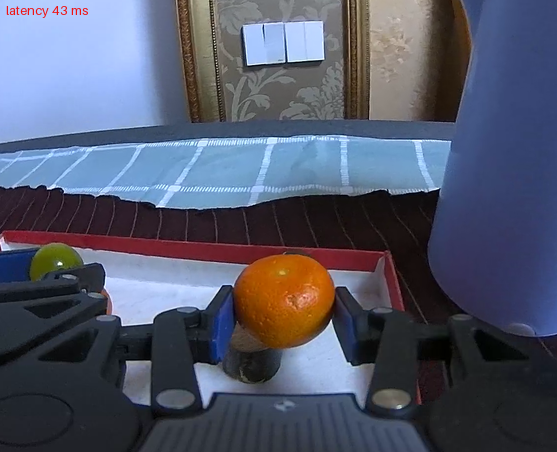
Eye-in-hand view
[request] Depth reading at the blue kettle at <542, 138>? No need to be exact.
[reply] about 147 mm
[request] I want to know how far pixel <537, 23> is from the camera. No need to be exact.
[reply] about 124 mm
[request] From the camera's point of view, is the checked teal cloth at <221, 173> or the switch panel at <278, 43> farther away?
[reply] the switch panel
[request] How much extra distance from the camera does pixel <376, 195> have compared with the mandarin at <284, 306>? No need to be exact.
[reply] about 202 mm
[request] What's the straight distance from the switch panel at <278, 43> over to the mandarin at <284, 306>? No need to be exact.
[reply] about 714 mm
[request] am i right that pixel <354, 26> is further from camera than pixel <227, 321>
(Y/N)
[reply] Y
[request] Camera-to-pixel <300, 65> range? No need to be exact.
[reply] about 751 mm
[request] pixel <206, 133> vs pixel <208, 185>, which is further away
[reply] pixel <206, 133>
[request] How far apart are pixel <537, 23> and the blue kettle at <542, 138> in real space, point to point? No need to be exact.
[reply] about 59 mm
